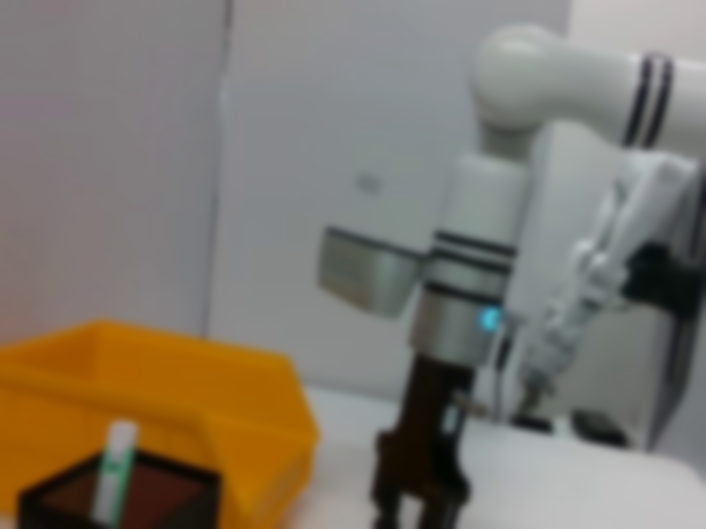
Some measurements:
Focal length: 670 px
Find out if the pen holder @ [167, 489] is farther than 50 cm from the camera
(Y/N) N.
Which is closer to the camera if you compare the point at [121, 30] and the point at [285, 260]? The point at [121, 30].
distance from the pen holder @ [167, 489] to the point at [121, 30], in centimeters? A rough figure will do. 46 cm.
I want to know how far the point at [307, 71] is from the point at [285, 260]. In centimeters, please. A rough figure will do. 23 cm.
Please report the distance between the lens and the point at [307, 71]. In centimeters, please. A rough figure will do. 81 cm.
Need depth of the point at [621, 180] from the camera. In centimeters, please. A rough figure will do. 191 cm.
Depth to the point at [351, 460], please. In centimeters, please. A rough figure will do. 65 cm.
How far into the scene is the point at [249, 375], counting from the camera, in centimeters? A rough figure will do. 55 cm.
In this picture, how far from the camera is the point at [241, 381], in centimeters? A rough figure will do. 55 cm.
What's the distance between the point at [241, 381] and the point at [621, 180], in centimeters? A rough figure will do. 165 cm.
